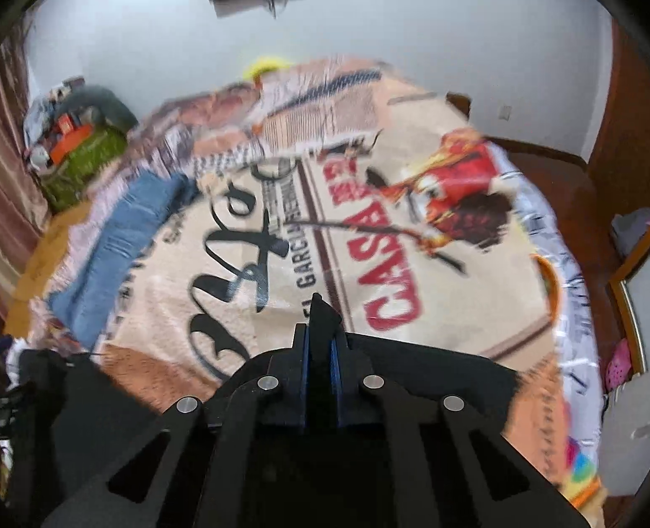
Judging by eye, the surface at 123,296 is 8in from the camera.
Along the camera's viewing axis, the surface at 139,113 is 40in out.
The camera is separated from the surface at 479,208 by 8in.
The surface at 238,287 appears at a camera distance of 7in.
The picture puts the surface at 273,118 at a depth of 15in.
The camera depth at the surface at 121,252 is 12in.
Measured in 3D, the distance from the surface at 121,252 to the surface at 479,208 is 18in.
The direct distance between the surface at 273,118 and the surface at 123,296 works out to 14in.
